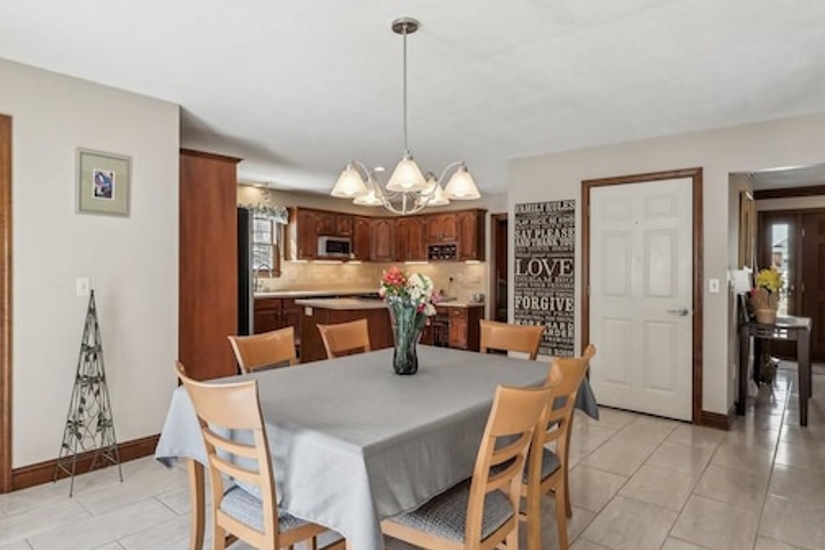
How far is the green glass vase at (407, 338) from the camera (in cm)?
251.8
